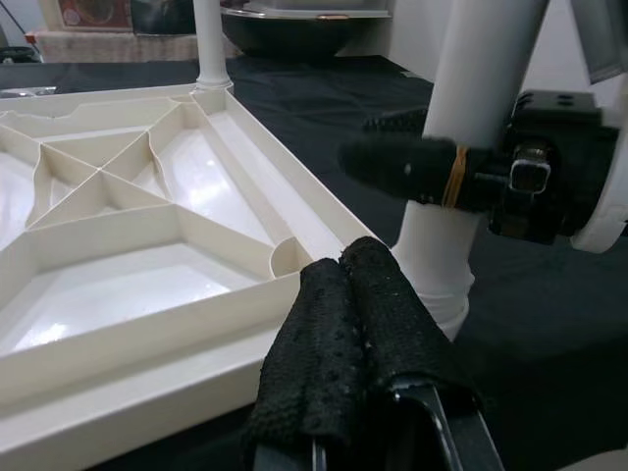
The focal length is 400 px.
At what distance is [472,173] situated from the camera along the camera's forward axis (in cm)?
14.5

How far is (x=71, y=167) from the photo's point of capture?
0.310 metres

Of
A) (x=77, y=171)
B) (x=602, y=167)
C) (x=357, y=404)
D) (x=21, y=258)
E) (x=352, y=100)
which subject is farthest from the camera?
(x=352, y=100)

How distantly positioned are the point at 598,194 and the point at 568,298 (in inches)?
6.01

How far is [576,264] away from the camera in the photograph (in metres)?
0.298

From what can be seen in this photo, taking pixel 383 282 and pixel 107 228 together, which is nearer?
pixel 383 282

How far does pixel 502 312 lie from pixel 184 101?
384mm

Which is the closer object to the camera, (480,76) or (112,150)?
(480,76)

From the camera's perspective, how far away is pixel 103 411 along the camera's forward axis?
137 mm

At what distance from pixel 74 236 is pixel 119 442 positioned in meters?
0.133

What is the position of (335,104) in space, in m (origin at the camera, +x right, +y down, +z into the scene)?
(0.029, -0.202, 0.618)

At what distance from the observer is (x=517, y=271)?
285 millimetres

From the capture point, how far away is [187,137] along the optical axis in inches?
16.60

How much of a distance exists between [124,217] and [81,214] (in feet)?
0.156

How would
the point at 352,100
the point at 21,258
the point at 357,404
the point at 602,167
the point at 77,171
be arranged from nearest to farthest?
the point at 357,404, the point at 602,167, the point at 21,258, the point at 77,171, the point at 352,100

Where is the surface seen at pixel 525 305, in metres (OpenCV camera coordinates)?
(0.133, 0.045, 0.254)

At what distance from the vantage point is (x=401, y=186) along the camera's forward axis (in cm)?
15.7

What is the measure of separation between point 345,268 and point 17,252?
0.684 ft

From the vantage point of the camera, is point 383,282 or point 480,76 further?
point 480,76

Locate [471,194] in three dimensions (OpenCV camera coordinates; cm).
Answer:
(5.8, -1.5, 14.8)

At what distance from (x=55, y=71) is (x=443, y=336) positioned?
2.824 feet

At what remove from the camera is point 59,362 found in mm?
167

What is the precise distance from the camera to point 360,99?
25.95 inches
